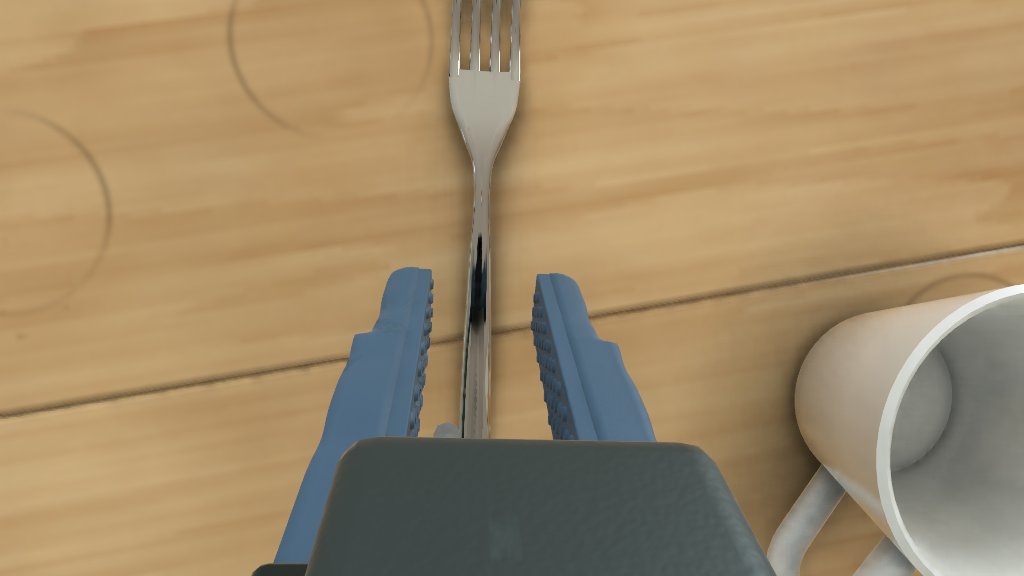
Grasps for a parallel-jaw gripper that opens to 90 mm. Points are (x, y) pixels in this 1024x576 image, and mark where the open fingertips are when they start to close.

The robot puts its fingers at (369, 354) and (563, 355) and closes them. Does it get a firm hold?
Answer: No

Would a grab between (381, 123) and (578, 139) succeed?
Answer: Yes

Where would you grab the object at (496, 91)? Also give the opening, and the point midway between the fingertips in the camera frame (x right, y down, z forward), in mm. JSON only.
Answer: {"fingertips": [[435, 253], [521, 253]], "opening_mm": 30, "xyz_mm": [-12, -12, 216]}

